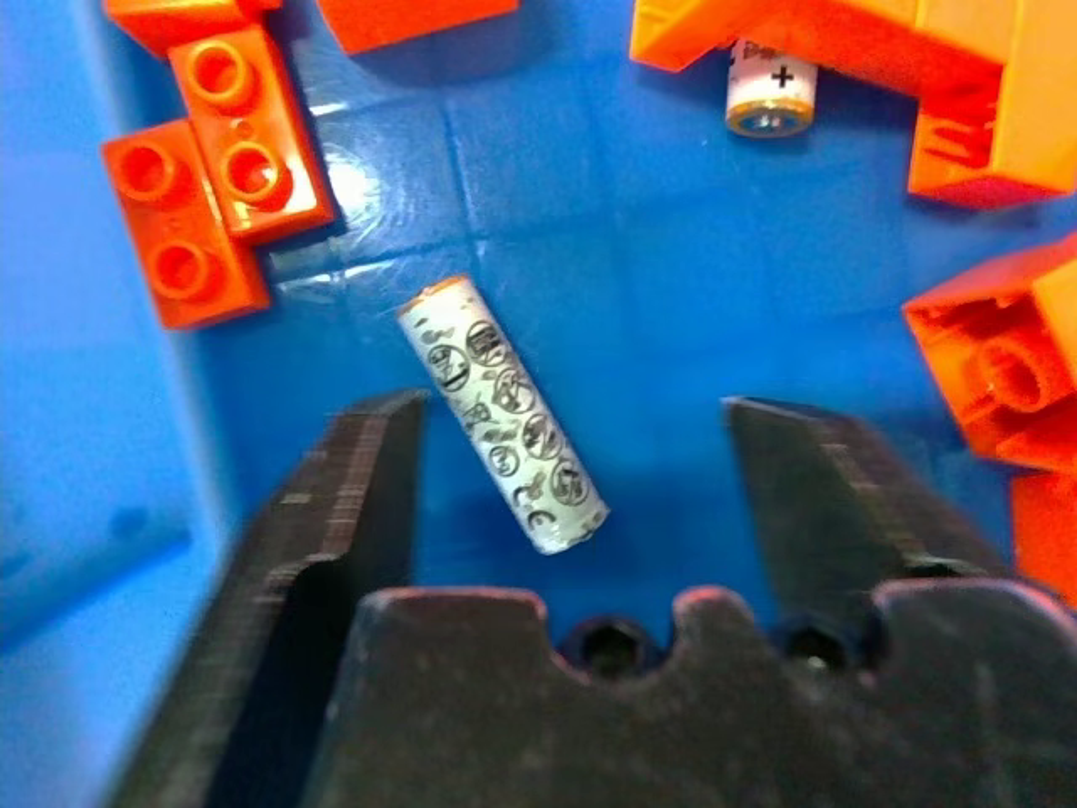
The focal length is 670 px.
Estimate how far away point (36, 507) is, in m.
0.11
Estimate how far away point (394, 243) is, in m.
0.12
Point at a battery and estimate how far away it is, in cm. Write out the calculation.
Pixel: (498, 416)
Edges: (427, 288), (579, 542)
Span in pixels = √((579 − 427)² + (542 − 288)²) = 296 px
True span ≈ 5.1 cm
Distance = focal length × true span ÷ span in pixels = 670 × 5.1 ÷ 296 = 11.5 cm
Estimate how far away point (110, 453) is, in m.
0.11
